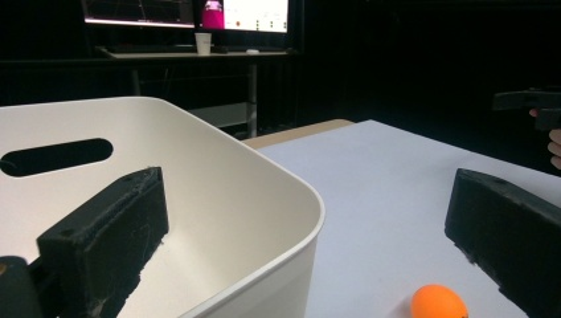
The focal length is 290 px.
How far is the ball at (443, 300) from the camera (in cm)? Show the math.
True size ≈ 3.7 cm
Edge pixels: (412, 300), (462, 300)
Size in the image = 462 − 412 = 50 px
Depth = focal length × true size / size in the image = 290 × 3.7 / 50 = 21.5 cm
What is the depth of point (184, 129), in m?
0.248
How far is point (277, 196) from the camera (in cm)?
16.4
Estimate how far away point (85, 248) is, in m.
0.052
